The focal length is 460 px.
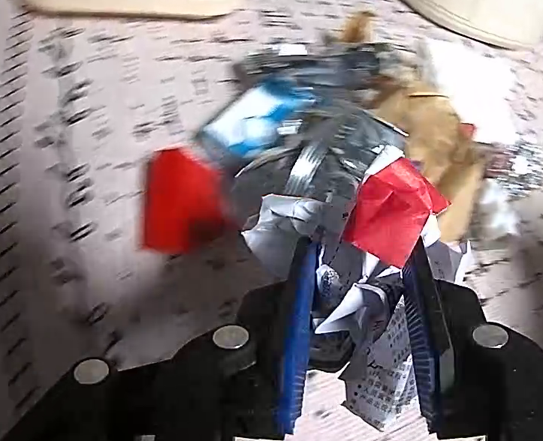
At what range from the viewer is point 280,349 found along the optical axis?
3.13 inches

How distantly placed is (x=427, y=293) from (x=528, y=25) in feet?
1.452

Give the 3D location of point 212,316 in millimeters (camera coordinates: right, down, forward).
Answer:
(-27, 43, 202)

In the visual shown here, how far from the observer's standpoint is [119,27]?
282mm

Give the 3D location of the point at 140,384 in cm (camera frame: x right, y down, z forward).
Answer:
(-2.5, 3.0, 7.9)

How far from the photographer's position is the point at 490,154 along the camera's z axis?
30.4 cm

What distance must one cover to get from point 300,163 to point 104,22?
0.193 meters

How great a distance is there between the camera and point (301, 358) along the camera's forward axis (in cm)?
8.5

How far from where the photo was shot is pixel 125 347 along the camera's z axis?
18.3cm

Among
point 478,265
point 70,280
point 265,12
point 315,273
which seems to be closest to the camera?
point 315,273

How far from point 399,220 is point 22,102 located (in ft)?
0.711

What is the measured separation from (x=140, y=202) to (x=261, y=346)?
0.157m

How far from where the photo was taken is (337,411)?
0.192 m

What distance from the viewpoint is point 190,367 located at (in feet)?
0.246

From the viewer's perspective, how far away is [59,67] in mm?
249

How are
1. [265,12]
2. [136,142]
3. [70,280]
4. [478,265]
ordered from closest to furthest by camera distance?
[70,280], [136,142], [478,265], [265,12]

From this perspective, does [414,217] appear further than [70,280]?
No

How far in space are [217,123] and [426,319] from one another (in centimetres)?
17.4

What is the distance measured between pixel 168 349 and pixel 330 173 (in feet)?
0.330

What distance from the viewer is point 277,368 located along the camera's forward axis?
77 millimetres

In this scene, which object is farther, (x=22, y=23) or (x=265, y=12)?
(x=265, y=12)

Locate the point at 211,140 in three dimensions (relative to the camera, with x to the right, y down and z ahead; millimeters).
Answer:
(-31, -40, 233)

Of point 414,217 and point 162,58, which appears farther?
point 162,58
